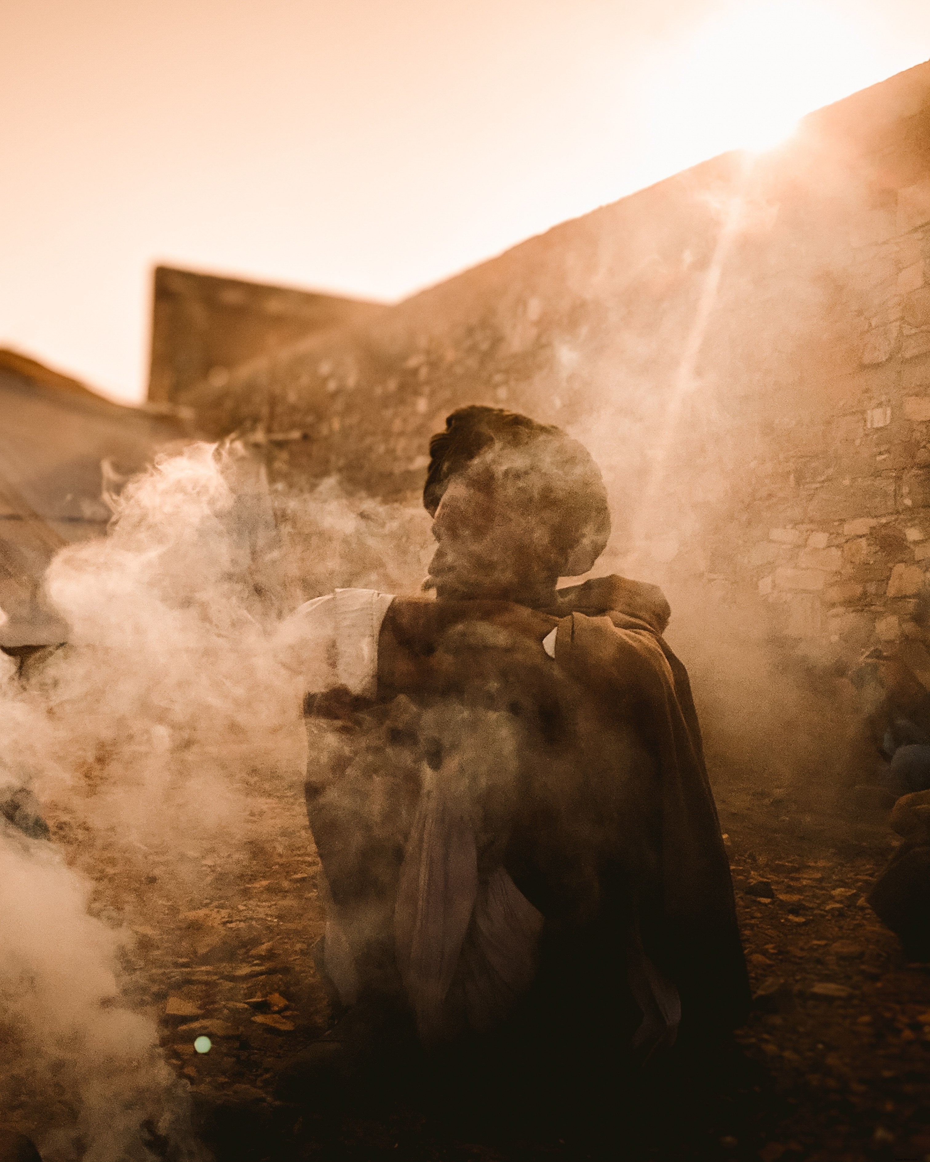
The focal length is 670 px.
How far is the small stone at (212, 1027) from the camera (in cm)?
204.7
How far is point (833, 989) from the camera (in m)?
2.049
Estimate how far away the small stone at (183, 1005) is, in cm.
213.3
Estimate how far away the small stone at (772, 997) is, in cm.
203.5
